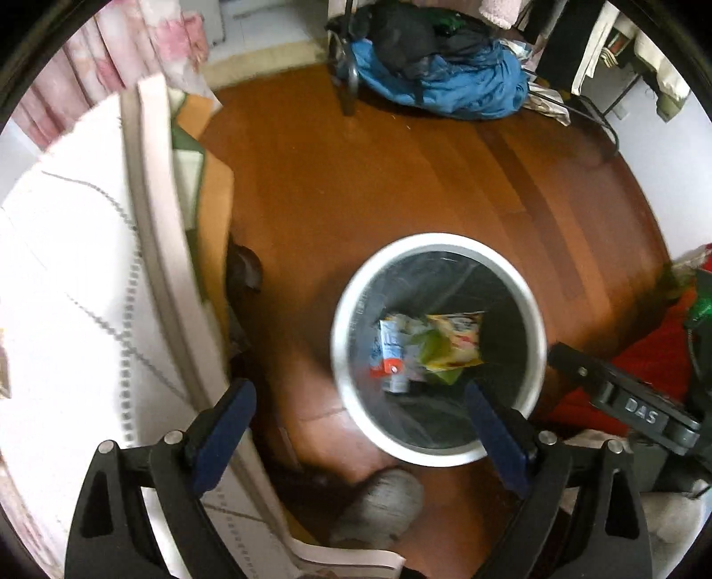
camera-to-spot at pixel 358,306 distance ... 10.8 in
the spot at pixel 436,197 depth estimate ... 23.9 in
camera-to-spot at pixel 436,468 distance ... 18.8 in
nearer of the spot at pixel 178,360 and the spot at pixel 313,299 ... the spot at pixel 178,360
